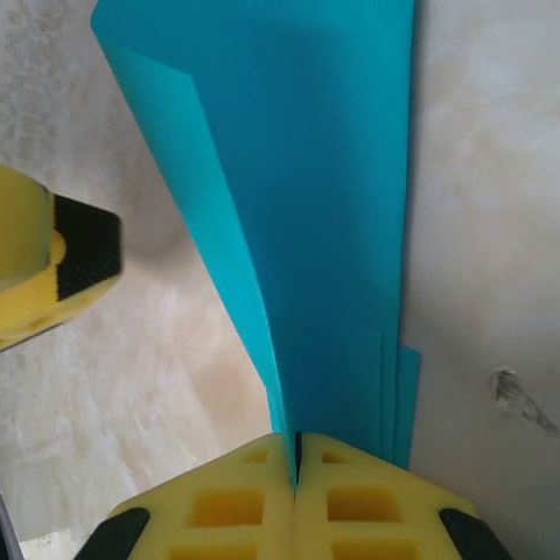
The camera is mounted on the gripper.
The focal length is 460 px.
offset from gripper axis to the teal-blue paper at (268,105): 0.006 m left, 0.065 m up
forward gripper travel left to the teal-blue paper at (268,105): 0.033 m
